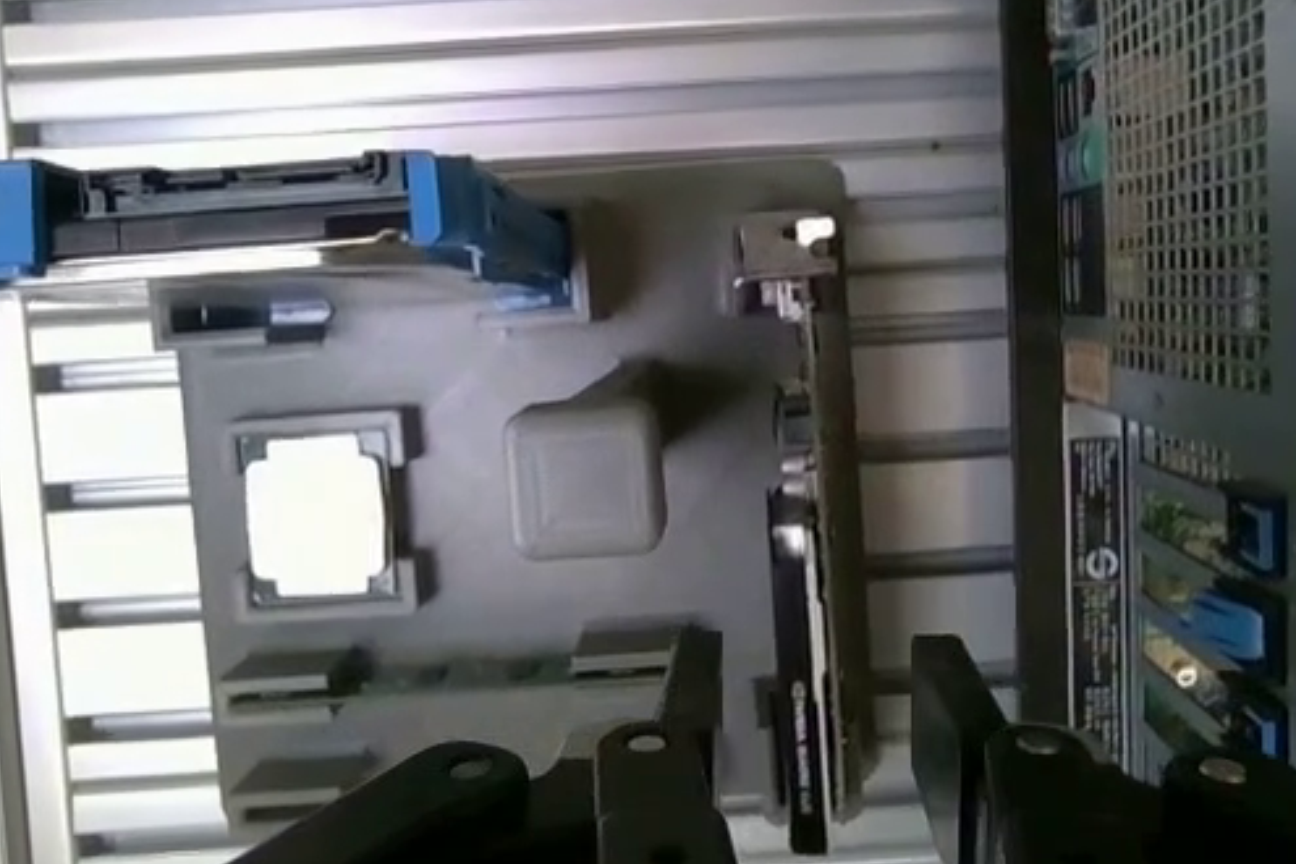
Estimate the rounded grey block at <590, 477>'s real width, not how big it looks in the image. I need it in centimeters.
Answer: 2.9cm.
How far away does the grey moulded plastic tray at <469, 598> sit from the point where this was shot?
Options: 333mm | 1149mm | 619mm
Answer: 333mm
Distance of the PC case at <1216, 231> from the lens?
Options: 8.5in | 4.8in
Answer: 8.5in
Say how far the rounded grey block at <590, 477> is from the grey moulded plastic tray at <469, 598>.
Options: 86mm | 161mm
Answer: 161mm
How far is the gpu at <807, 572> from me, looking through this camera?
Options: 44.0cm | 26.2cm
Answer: 26.2cm
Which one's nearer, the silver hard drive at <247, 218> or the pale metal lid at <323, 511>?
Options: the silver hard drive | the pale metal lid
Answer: the silver hard drive
